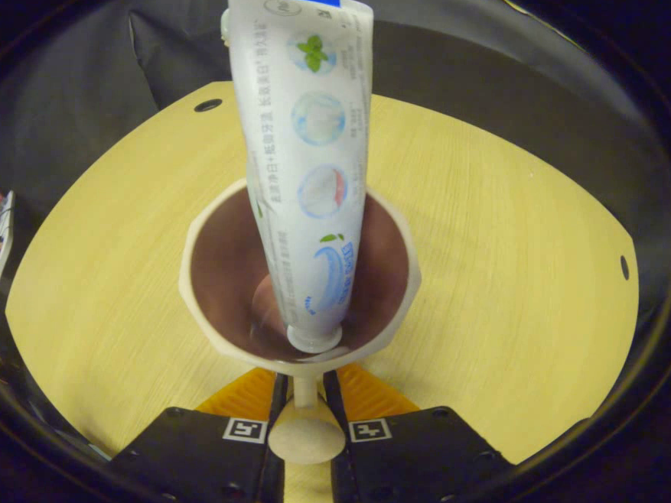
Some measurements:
How far is the spot at pixel (413, 228) from where the picture was taken?
A. 12.4 cm
B. 24.1 cm
C. 46.8 cm
B. 24.1 cm

Check whether the distance from the camera to the spot at pixel (278, 404) is below 6 cm.
A. Yes
B. No
B. No

Is it more than 9.6 cm from the camera to the spot at pixel (118, 352)?
A. Yes
B. No
A. Yes

What's the distance from my viewpoint to the spot at pixel (433, 85)?
A. 52.5 cm
B. 13.3 cm
C. 26.4 cm
C. 26.4 cm

Could you work out the distance between the spot at pixel (210, 402) and the spot at pixel (118, 352)?
A. 10.1 cm
B. 20.0 cm
B. 20.0 cm

Along the viewing direction, how far away is the spot at pixel (210, 402)?
A. 7.2 cm
B. 14.3 cm
A. 7.2 cm

What is the depth value of the spot at pixel (281, 404)?
A. 7.9 cm
B. 1.8 cm
C. 3.7 cm
D. 0.8 cm
A. 7.9 cm

The spot at pixel (401, 413) is how far from the camera?
A. 3.7 cm
B. 7.2 cm
C. 28.1 cm
D. 14.3 cm
B. 7.2 cm

